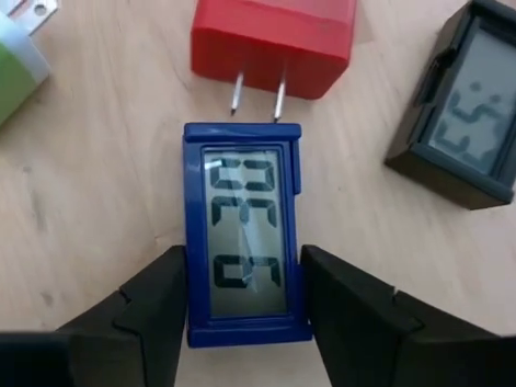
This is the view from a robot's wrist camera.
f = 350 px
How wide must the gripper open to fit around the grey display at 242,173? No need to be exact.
2cm.
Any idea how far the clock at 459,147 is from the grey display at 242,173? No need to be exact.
7cm.
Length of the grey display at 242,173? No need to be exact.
4cm.
